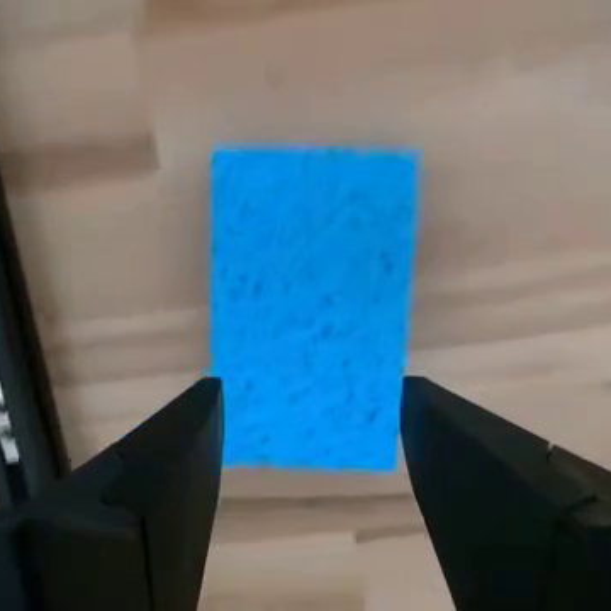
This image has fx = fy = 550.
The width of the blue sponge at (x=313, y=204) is 6.2 cm.
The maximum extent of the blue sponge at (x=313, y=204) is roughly 10.2 cm.
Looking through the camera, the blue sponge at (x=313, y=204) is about 16.6 cm away.
